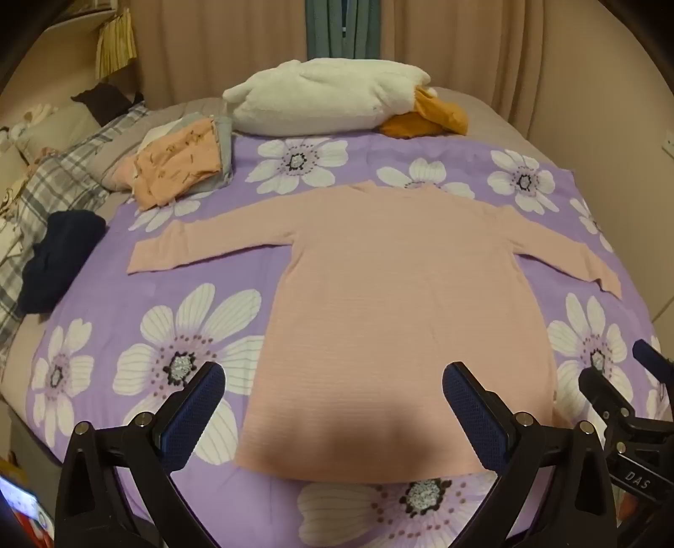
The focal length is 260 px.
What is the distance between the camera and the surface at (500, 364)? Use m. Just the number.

0.257

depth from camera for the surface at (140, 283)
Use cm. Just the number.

36.3

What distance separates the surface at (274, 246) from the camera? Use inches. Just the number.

15.7

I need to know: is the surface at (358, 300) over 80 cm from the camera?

no

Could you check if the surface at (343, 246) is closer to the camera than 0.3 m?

no

